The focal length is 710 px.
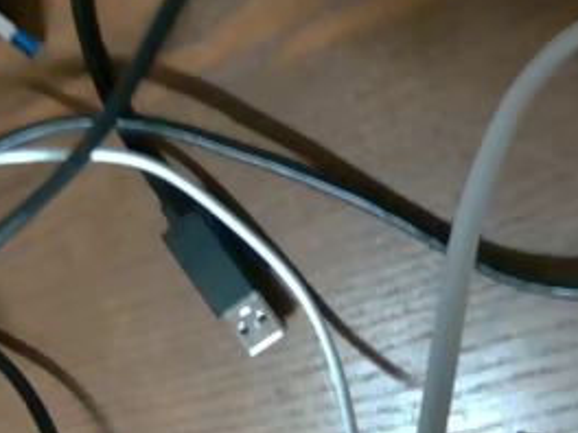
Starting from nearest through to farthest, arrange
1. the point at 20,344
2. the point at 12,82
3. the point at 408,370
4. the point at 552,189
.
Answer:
the point at 552,189
the point at 408,370
the point at 12,82
the point at 20,344

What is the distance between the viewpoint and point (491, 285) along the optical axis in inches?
6.46

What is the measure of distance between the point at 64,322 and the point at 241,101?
0.089 m

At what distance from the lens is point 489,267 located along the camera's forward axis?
16.2cm

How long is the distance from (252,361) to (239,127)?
6.3 cm

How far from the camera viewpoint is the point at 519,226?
0.159 metres

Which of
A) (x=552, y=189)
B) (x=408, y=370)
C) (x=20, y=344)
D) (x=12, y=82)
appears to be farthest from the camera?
(x=20, y=344)

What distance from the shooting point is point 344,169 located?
0.560 ft

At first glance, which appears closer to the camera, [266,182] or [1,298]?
[266,182]

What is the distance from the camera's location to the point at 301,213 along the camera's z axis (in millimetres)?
177

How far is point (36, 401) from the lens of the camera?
0.719 feet

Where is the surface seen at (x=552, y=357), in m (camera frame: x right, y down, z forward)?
(0.061, 0.033, 0.162)

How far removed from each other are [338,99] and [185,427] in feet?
0.345

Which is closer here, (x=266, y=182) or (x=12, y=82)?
(x=266, y=182)

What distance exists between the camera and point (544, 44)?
149 millimetres

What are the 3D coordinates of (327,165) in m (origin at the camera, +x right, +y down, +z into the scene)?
(0.009, -0.012, 0.172)

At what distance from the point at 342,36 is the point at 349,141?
0.024 meters

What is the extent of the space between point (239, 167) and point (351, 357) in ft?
0.184

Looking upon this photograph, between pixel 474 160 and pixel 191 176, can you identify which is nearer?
pixel 474 160

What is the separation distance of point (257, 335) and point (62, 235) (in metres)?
0.066

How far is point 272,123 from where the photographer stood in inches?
6.87

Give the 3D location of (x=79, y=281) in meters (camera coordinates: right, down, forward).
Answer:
(-0.061, 0.019, 0.206)

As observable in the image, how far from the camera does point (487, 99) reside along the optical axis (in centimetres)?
15.6
